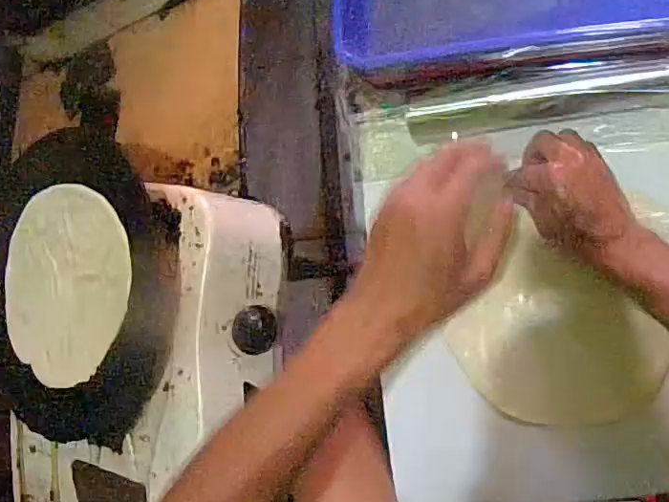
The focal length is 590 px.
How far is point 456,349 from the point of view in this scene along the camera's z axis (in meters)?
0.535

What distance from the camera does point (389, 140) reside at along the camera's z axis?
0.560 m

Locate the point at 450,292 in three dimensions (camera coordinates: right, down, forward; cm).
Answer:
(7.4, 2.7, 37.0)

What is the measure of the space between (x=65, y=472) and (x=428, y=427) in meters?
0.447

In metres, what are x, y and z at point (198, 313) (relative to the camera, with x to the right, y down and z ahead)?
(-0.135, 0.061, 0.568)

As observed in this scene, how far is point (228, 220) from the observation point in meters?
0.584

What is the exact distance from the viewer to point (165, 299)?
581mm

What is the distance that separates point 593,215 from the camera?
419 millimetres

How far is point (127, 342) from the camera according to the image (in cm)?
59.0

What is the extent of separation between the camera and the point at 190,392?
0.563 metres

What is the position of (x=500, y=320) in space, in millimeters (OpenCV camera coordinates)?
(150, 64, 519)

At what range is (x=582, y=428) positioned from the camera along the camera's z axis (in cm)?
47.9

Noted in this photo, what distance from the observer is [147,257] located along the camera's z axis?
0.596 m

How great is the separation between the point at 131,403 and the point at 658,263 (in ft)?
1.717
